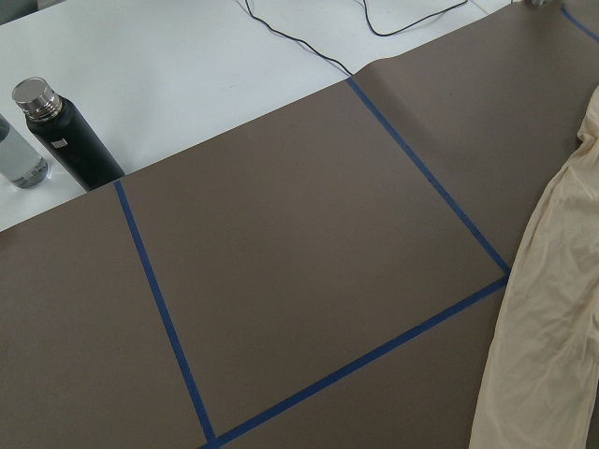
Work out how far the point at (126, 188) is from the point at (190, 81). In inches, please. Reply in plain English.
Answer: I get 13.6 in.
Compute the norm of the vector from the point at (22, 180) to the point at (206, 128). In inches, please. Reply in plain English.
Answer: Close to 13.1 in.
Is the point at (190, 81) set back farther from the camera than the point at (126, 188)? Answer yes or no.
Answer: yes
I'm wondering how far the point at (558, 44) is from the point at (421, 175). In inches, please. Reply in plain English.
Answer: Best guess: 14.1 in.
